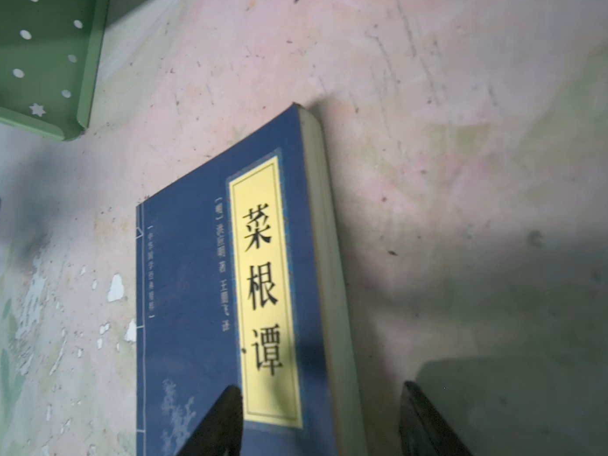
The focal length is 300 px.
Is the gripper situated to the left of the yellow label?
No
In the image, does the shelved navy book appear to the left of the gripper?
Yes
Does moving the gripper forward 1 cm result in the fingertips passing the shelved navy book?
No
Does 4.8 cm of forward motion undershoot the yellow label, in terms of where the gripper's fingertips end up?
No
